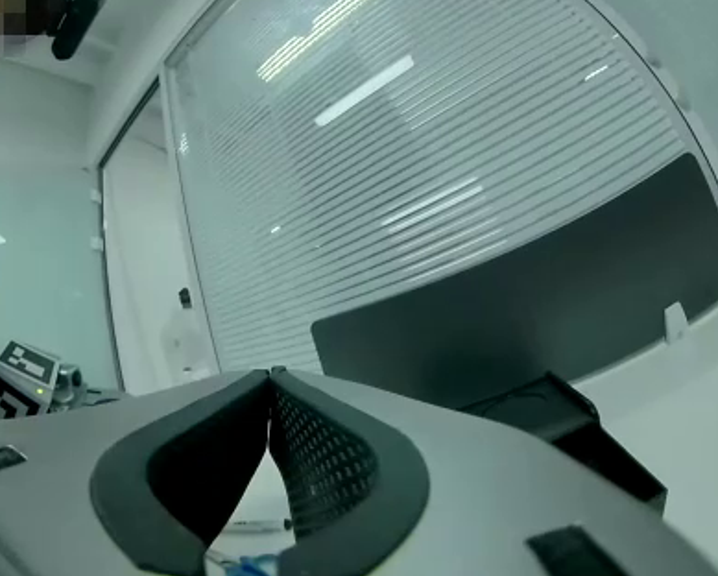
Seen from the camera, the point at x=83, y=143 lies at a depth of 46.3 in.
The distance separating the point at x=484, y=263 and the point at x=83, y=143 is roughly 96.3 in.
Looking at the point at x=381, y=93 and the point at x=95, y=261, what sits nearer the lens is the point at x=381, y=93.
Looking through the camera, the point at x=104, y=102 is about 42.6 in away.
